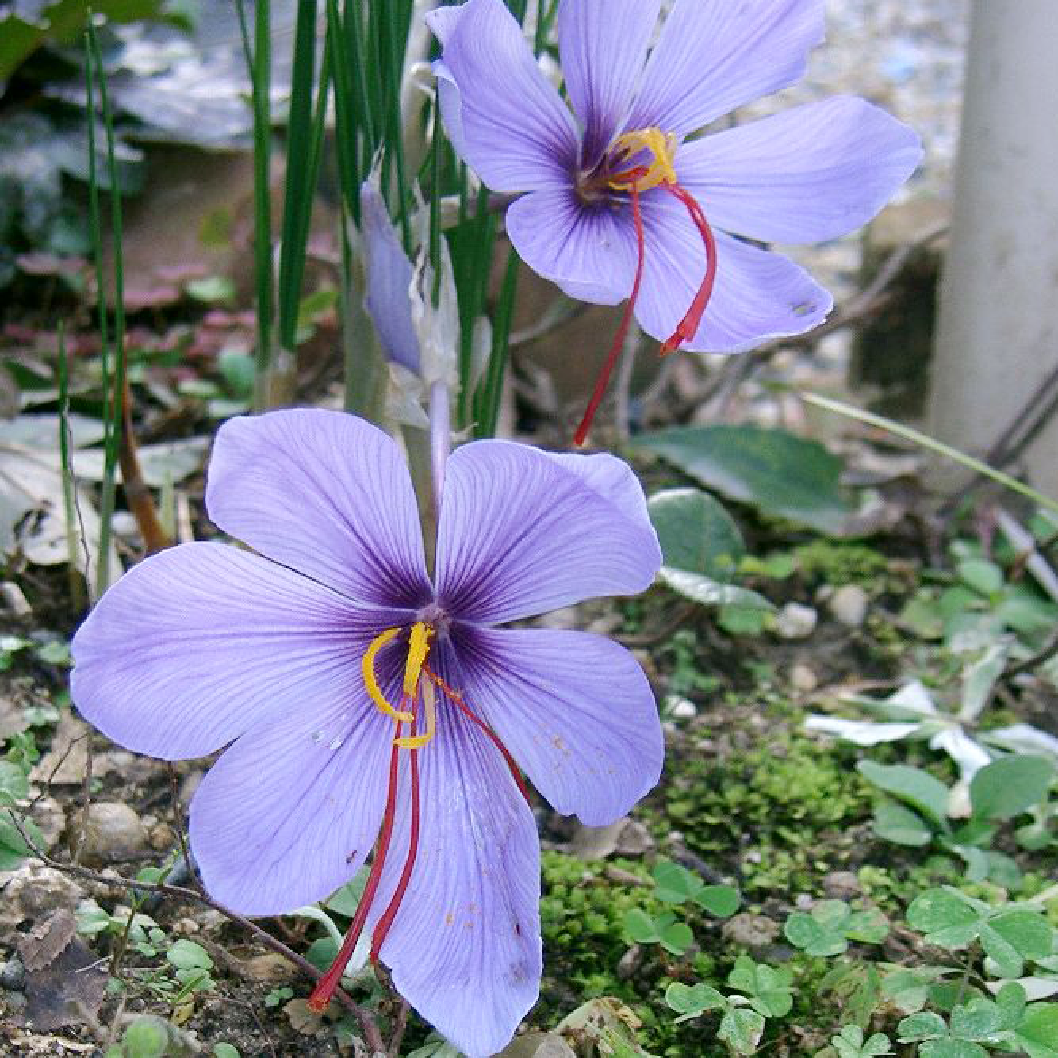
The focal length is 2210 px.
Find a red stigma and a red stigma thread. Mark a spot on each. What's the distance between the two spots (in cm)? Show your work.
Red stigma: at (633, 297), depth ≈ 22.7 cm
Red stigma thread: at (365, 900), depth ≈ 20.0 cm
Offset in the image plane ≈ 6.3 cm
Depth offset = 22.7 − 20.0 = 2.7 cm
Distance = √(offset in the image plane² + depth offset²) = √(6.3² + 2.7²) = 6.9 cm
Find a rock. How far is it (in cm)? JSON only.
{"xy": [111, 831], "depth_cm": 24.2}
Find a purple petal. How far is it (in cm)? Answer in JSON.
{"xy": [211, 649], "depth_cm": 20.4}
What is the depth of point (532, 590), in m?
0.21
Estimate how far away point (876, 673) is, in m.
0.30
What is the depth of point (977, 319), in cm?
34.7
